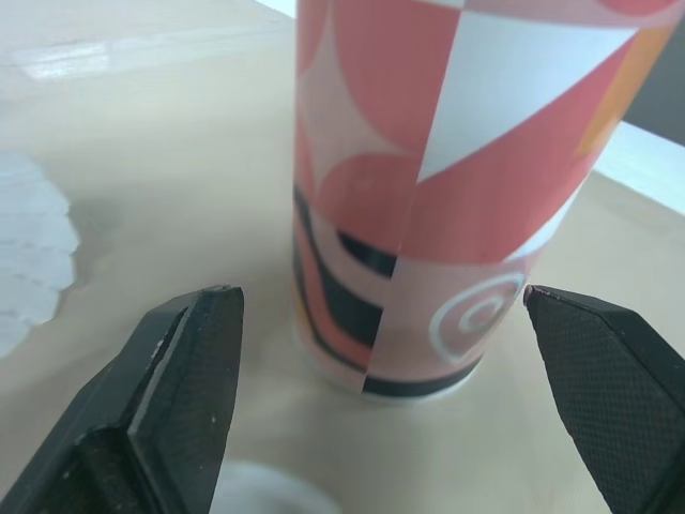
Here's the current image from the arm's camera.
(1) Measure how far the surface at <419, 58> and the surface at <231, 330> are from each other. Use mm. No need to be exact. Just the number.
Solution: 62
(2) Measure how far the surface at <640, 62> and the surface at <293, 393> are from each other. Use mm. No need to be exact. Just the number.
Solution: 100
(3) Measure how far the surface at <576, 394> and the surface at <429, 423> are from each other. Use mm. No need to be exact. Just the number.
Solution: 40
(4) Find the distance between the surface at <640, 62> and the camera. Use mm. No need to be exact. Just the number.
Solution: 64
(5) Pick the nearer of the surface at <462, 198> and the surface at <293, 393>.
Solution: surface at <462, 198>
(6) Tell me whether the surface at <576, 394> is closer to the camera than the surface at <419, 58>.
Solution: Nope.
(7) So how far away from us is the surface at <429, 423> in this picture, in mm? No need to be exact. Just the number.
Solution: 109
(8) I'd like the distance from the camera to the surface at <231, 330>. Use mm. No need to be exact. Just the number.
Solution: 88
